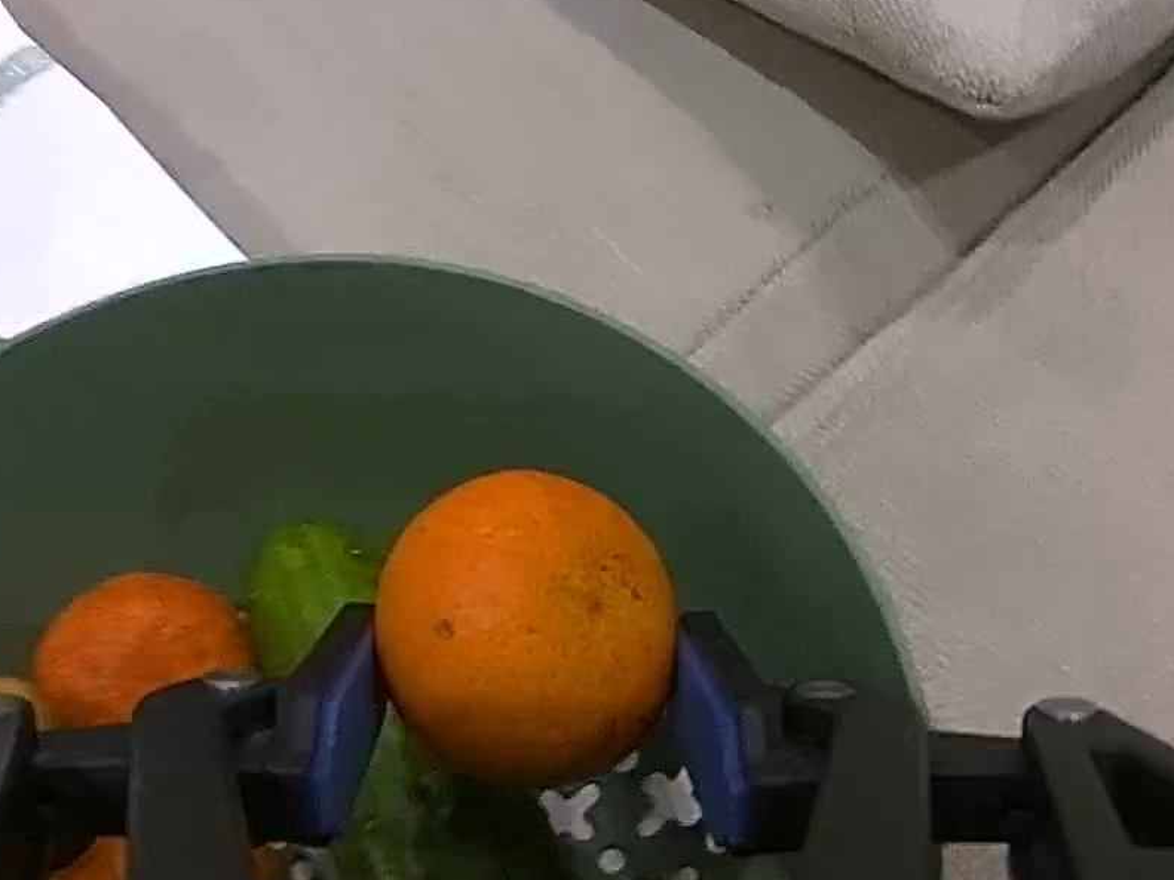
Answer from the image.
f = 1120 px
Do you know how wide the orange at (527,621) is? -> Approximately 1.4 in
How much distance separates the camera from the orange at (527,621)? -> Approximately 4.7 in
